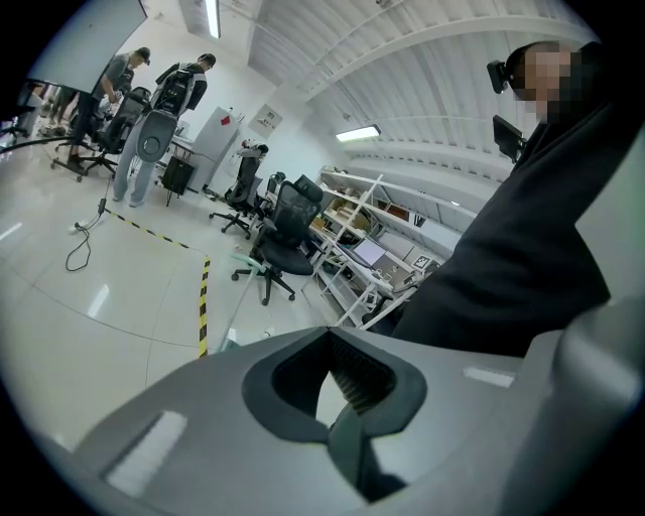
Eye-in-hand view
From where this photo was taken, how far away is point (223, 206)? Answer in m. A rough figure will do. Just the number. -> 2.63
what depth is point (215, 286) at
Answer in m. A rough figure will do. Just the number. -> 1.05
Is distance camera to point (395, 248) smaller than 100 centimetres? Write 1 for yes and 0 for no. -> 0
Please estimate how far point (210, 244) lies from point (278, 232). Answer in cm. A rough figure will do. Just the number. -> 79
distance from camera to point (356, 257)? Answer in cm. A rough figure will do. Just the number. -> 154
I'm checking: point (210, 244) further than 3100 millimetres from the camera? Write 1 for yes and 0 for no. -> 0
